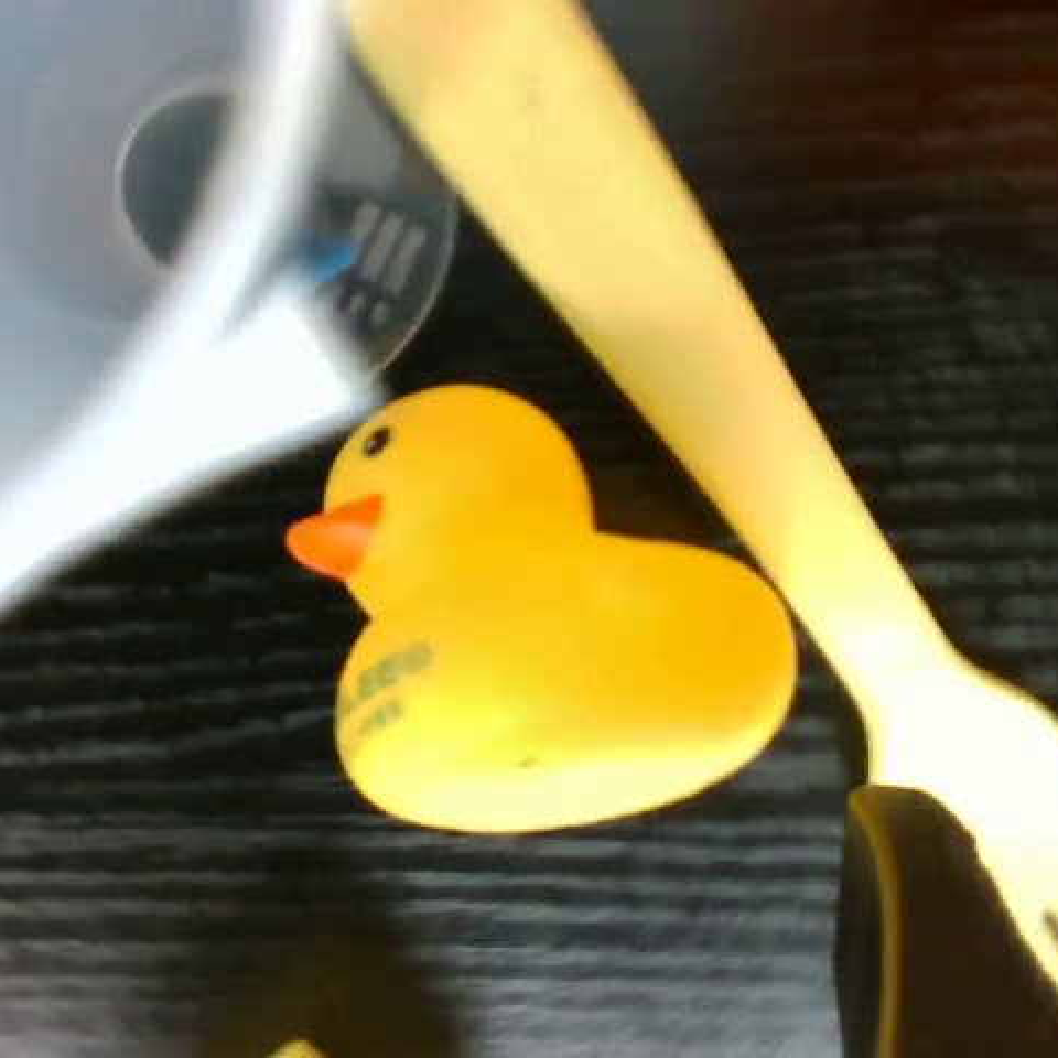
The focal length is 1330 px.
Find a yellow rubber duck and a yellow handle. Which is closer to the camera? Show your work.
Yellow rubber duck: at (554, 673), depth ~ 12.9 cm
Yellow handle: at (505, 87), depth ~ 15.3 cm
Comparison: 12.9 < 15.3
Closer: yellow rubber duck
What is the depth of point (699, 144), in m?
0.16
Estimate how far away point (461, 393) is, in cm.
14.9
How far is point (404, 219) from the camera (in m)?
0.16
